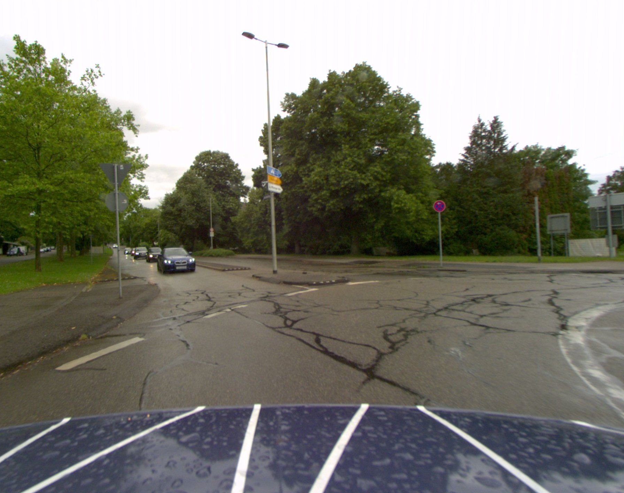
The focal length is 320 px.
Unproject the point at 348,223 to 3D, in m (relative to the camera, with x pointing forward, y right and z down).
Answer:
(28.40, 2.83, -1.96)

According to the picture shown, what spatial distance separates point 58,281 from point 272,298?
11.3 metres

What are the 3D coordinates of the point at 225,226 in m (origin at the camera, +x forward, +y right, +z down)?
(54.11, -15.60, -3.46)

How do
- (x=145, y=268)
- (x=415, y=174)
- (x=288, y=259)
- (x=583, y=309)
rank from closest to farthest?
(x=583, y=309)
(x=145, y=268)
(x=415, y=174)
(x=288, y=259)

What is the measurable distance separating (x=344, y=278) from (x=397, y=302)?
4255 millimetres

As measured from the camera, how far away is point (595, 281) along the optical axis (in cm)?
1301

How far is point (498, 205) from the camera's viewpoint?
31.2 meters

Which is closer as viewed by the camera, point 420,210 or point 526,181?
point 420,210

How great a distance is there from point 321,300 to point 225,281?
6061mm

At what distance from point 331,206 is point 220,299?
16088 millimetres

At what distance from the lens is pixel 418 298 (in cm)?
911

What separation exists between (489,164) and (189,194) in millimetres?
38635

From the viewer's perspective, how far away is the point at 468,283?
1215cm

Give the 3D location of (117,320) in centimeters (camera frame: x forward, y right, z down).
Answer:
(606, -409, 155)

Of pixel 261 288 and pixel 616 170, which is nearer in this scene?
pixel 261 288

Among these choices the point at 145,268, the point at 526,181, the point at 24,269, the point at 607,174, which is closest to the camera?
the point at 24,269

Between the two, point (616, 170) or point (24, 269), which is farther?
point (616, 170)

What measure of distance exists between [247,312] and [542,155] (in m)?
48.8

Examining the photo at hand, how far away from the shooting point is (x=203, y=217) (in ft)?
159

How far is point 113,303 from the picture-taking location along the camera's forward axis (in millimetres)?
7827

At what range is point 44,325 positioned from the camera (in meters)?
5.82

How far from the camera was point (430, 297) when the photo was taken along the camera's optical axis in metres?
9.15

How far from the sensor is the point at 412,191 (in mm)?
25836
